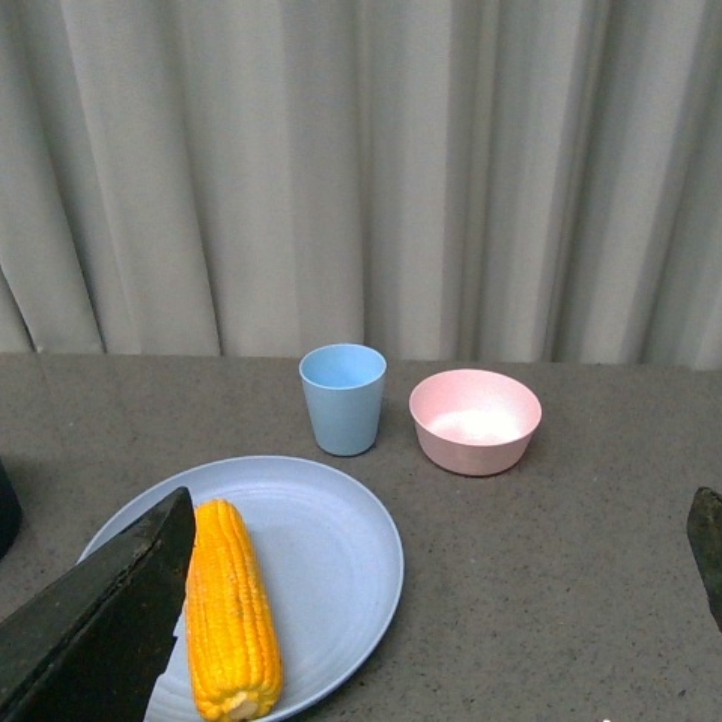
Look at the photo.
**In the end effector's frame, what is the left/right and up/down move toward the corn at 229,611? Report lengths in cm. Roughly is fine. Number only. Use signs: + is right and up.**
[-10, -23]

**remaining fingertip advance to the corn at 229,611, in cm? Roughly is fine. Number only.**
16

